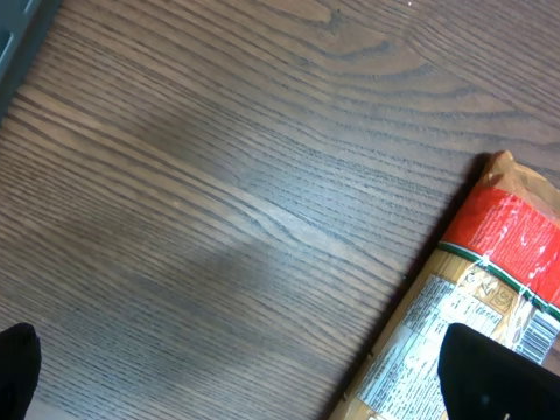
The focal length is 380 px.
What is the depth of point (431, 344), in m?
0.201
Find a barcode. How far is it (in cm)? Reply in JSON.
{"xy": [544, 327], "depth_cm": 20.8}
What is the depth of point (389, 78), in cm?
23.1
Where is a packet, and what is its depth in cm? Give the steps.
Position in the image: (516, 261)
Edges: (415, 282), (542, 362)
Size in the image = sqrt((542 - 415)^2 + (362 - 282)^2) = 150 px
True size: about 8.0 cm
Depth = focal length * true size / size in the image = 380 * 8.0 / 150 = 20.3 cm
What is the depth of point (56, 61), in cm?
21.7
